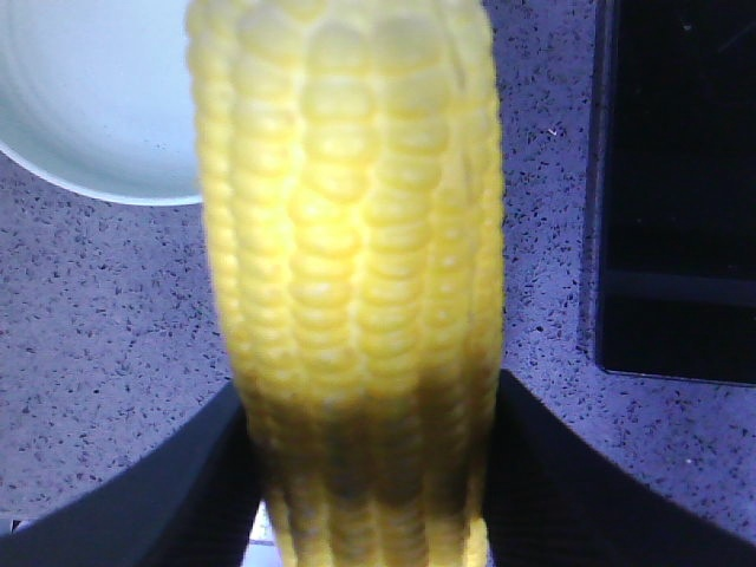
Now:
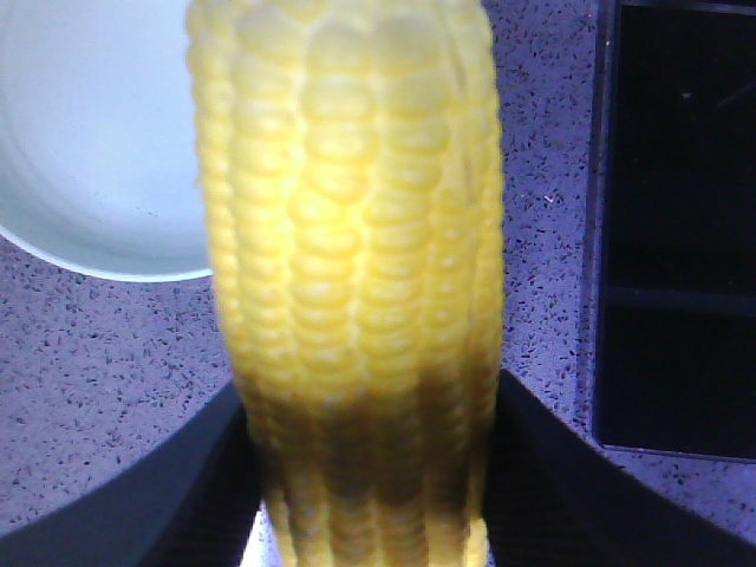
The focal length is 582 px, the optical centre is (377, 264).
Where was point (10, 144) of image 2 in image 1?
[20, 78]
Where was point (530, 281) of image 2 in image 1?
[534, 213]
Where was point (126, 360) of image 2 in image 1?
[135, 291]
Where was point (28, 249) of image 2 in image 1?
[39, 174]
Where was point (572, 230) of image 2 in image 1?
[575, 163]
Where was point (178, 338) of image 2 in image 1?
[187, 269]
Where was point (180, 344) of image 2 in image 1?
[188, 275]
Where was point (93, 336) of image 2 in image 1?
[103, 267]
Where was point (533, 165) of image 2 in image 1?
[537, 99]
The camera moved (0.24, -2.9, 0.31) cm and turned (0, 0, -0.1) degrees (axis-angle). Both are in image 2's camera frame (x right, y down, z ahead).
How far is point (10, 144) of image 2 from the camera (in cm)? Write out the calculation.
In image 1: (20, 78)
Lens distortion: small
With the camera's turn undone = (20, 78) rotated by (0, 0, 0.1) degrees = (20, 77)
Shift in y = 77 - 144 = -67 px
Pixels from centre = 77 - 264 = -187 px
Depth = (focal length × move down - pixels from centre × move ahead) / shift = (582 × (-2.9) - (-187) × 0.31) / (-67) = (-1687.8 - (-57.97)) / (-67) = -1629.83 / (-67) = 24.3 cm
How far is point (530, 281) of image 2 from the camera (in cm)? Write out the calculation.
In image 1: (534, 213)
Lens distortion: small
With the camera's turn undone = (534, 213) rotated by (0, 0, 0.1) degrees = (534, 213)
Shift in y = 213 - 281 = -68 px
Pixels from centre = 213 - 264 = -51 px
Depth = (focal length × move down - pixels from centre × move ahead) / shift = (582 × (-2.9) - (-51) × 0.31) / (-68) = (-1687.8 - (-15.81)) / (-68) = -1671.99 / (-68) = 24.6 cm
